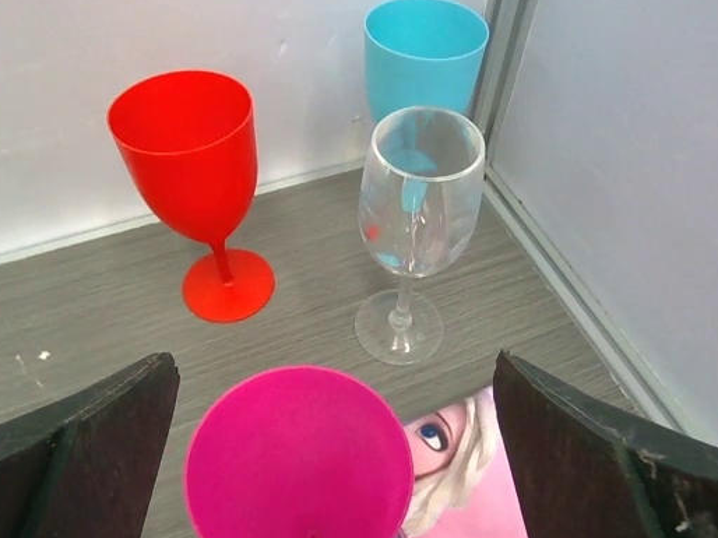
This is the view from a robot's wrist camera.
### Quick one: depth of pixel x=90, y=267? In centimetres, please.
45.6 centimetres

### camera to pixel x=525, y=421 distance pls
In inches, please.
4.9 inches

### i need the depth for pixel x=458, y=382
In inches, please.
15.7 inches

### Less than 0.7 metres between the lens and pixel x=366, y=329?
yes

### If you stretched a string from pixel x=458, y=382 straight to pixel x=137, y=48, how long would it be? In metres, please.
0.338 metres

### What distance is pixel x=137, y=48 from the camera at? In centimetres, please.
40.3 centimetres

